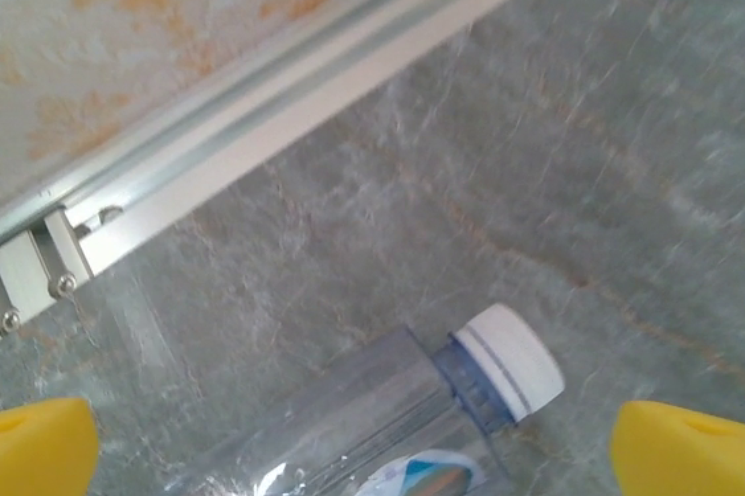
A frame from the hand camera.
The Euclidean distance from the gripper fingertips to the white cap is 77 millimetres.
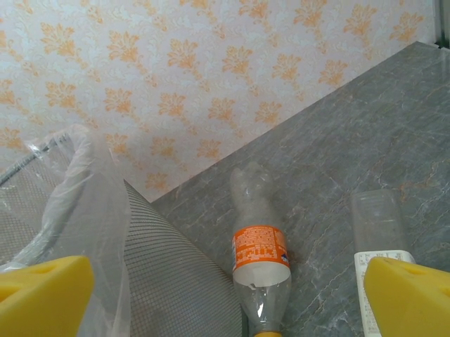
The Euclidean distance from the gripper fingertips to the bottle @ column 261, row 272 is 234 millimetres.
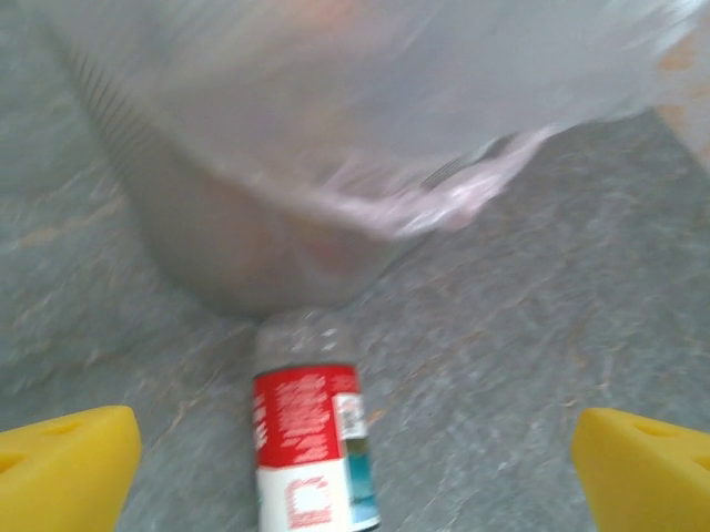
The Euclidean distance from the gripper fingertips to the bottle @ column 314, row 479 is 150 millimetres.
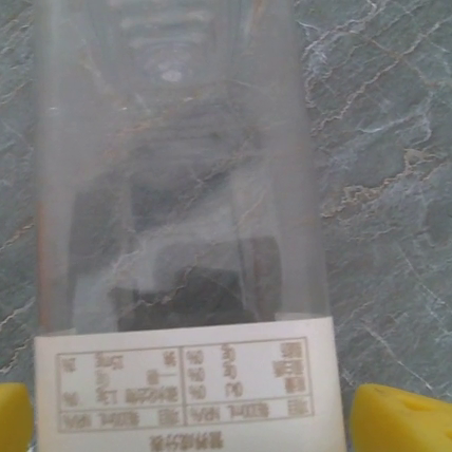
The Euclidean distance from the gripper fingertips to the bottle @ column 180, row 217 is 55 millimetres.
